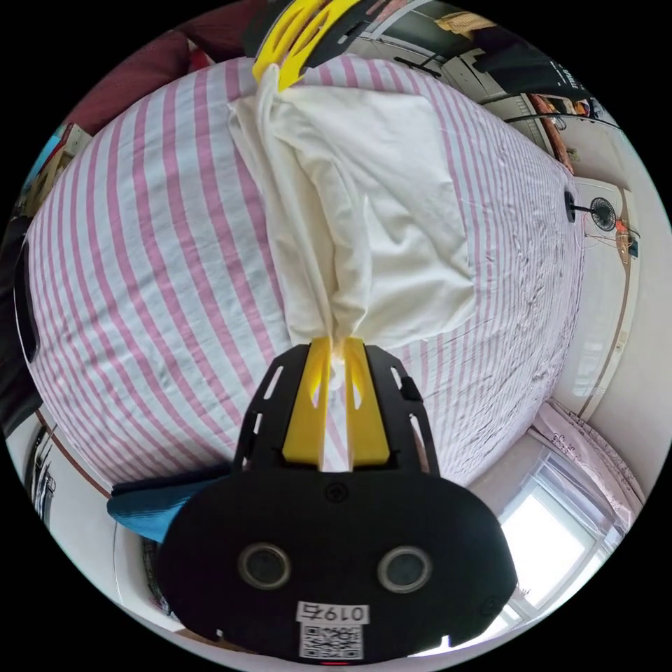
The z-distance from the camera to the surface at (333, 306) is 8 inches.
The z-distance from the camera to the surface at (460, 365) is 14 inches.
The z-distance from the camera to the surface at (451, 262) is 9 inches.
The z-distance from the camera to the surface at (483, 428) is 23 inches.
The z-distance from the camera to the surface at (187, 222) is 5 inches.
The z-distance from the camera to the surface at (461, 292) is 10 inches.
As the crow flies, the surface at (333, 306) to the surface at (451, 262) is 7 inches.
